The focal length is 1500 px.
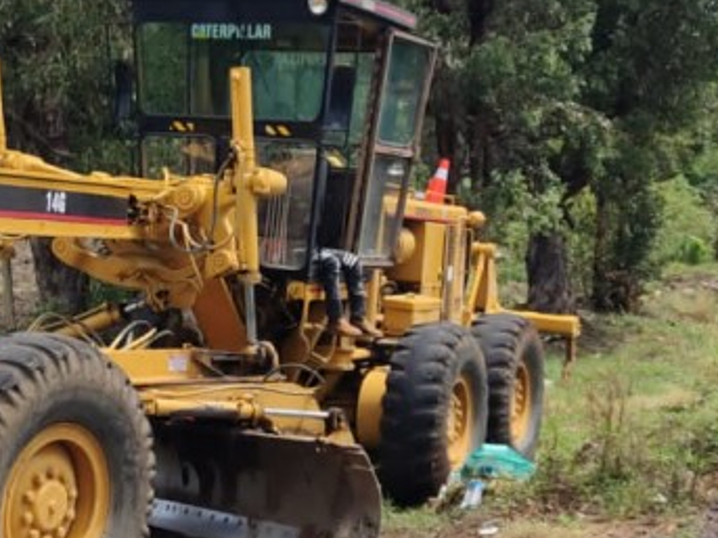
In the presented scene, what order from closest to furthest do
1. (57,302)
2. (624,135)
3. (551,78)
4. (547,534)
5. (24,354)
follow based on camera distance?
(24,354)
(547,534)
(57,302)
(551,78)
(624,135)

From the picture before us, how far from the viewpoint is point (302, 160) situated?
330 inches

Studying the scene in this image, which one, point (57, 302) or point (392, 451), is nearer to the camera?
point (392, 451)

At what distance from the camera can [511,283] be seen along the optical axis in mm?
24266

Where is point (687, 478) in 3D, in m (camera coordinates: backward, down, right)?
(-8.36, 1.13, 1.76)

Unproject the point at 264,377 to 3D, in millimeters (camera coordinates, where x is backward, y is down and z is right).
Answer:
(-8300, 604, -523)

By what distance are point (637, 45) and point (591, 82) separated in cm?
91

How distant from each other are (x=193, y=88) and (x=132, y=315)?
133cm

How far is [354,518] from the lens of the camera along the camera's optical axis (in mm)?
7562

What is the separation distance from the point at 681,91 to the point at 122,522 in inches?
569

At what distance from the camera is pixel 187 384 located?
762 centimetres

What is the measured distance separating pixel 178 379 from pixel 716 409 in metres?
4.29

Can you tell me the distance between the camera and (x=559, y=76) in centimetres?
1620

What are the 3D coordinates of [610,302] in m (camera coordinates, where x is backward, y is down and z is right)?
(-23.09, 0.50, 3.74)

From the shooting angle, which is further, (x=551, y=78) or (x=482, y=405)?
(x=551, y=78)

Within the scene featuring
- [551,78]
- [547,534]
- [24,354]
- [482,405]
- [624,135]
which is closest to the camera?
[24,354]

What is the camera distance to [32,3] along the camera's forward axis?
406 inches

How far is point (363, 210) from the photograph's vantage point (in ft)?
28.7

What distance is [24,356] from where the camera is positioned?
5.40m

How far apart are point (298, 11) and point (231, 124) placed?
72 cm

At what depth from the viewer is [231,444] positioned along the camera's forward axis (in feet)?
25.5

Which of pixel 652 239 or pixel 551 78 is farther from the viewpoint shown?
pixel 652 239

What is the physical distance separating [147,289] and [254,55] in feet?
4.63
